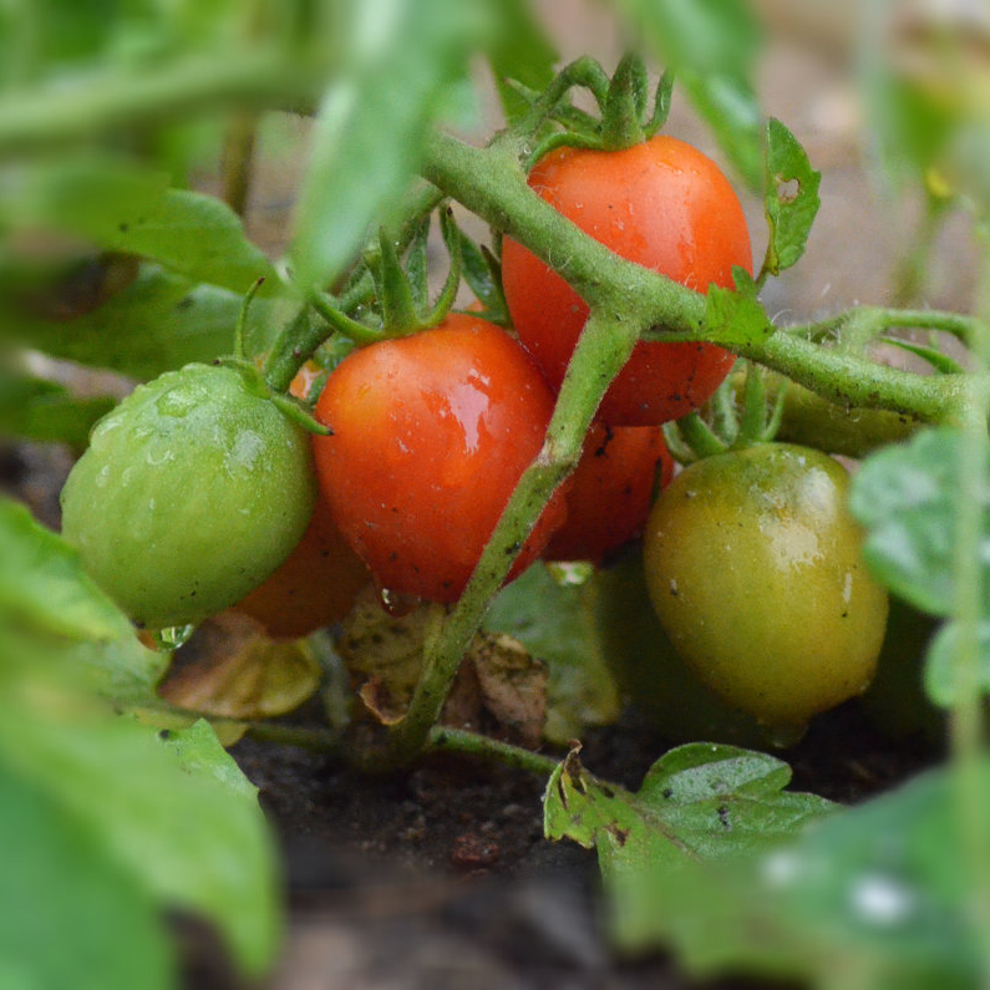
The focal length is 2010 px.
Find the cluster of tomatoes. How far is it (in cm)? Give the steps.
Position in the image: (470, 447)
Opposite edges: (76, 466), (847, 477)
Size in pixels = √((847 − 76)² + (477 − 466)²) = 771 px
True size ≈ 15.4 cm
Distance from the camera = focal length × true size / size in pixels = 2010 × 15.4 / 771 = 40.1 cm
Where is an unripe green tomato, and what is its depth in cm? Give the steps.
Position in the image: (766, 582)
Opposite edges: (719, 456), (813, 714)
Size in pixels = √((813 − 719)² + (714 − 456)²) = 275 px
True size ≈ 5.6 cm
Distance from the camera = focal length × true size / size in pixels = 2010 × 5.6 / 275 = 40.9 cm
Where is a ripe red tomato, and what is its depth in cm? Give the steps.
Position in the image: (649, 233)
Opposite edges: (619, 425), (646, 141)
Size in pixels = √((646 − 619)² + (425 − 141)²) = 285 px
True size ≈ 5.7 cm
Distance from the camera = focal length × true size / size in pixels = 2010 × 5.7 / 285 = 40.2 cm
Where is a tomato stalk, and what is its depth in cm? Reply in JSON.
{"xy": [689, 306], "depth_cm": 37.7}
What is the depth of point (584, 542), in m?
0.45
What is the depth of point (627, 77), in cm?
40.2
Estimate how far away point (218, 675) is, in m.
0.45
